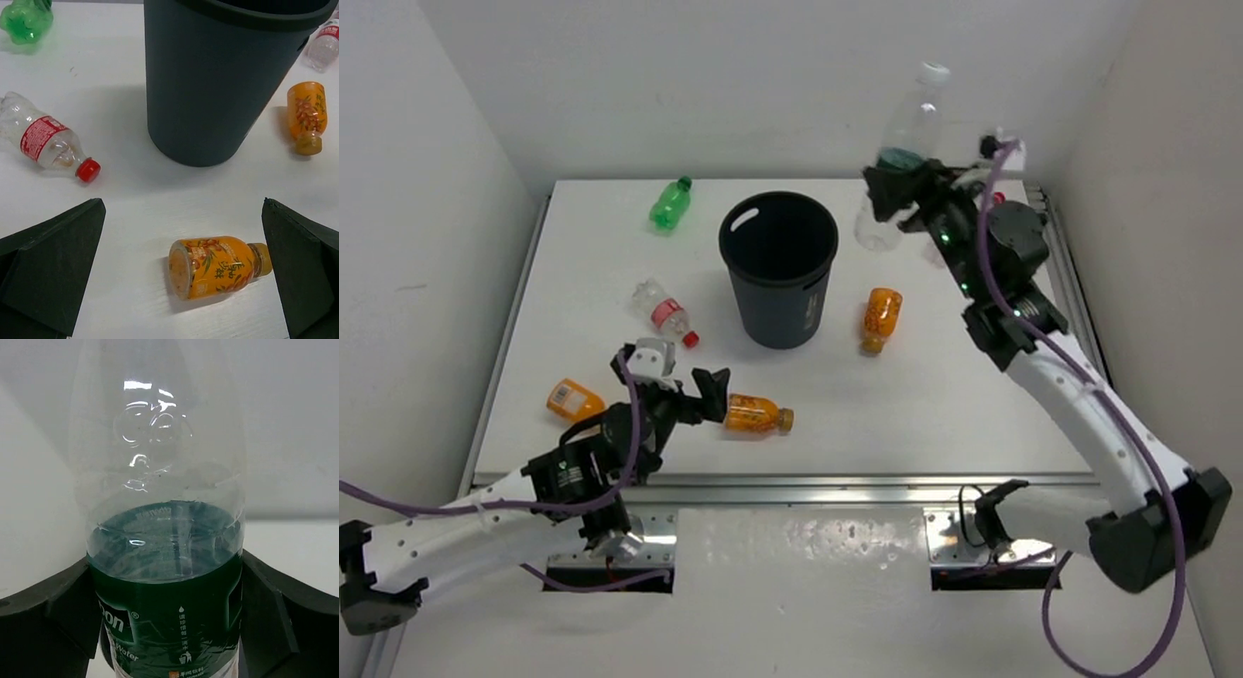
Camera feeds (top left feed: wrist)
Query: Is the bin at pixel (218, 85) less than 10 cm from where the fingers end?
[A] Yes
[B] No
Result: B
